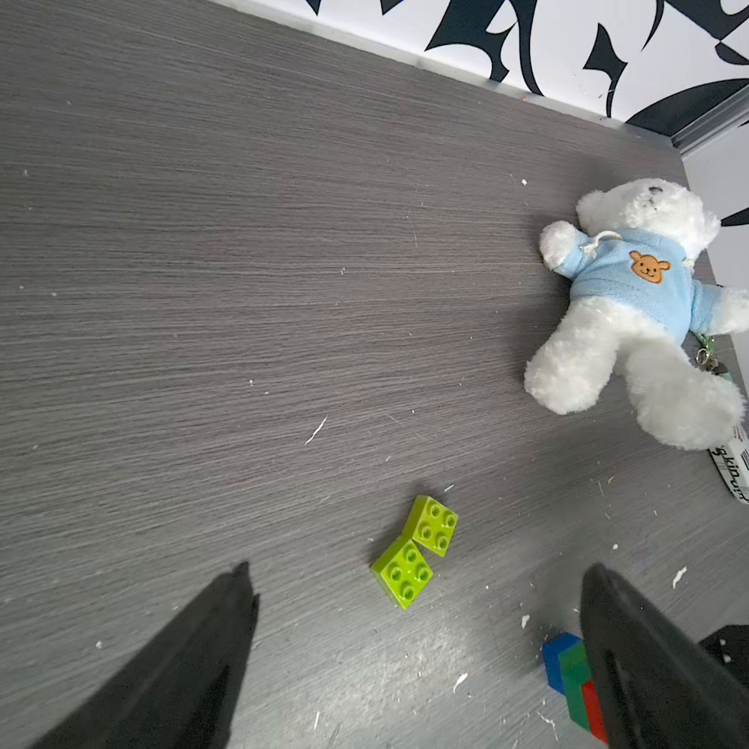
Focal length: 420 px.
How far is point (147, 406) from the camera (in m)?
0.263
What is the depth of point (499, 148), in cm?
48.1
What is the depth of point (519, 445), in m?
0.401
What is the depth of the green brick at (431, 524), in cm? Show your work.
True size ≈ 3.7 cm
Opposite edges: (409, 516), (452, 533)
Apparent size = √((452 - 409)² + (533 - 516)²) = 46 px
Distance from the camera = focal length · true size / apparent size = 420 · 3.7 / 46 = 33.8 cm
